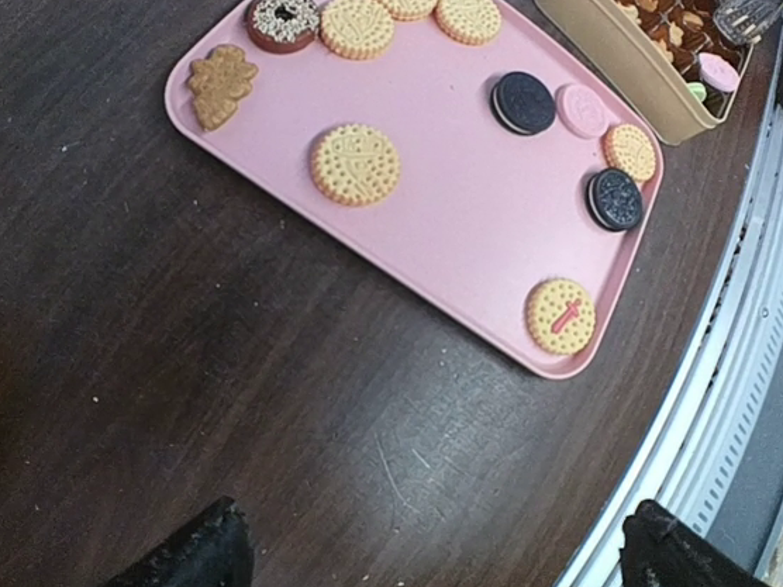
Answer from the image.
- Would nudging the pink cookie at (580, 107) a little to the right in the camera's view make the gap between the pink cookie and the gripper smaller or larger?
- larger
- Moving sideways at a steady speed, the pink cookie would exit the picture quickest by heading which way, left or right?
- right
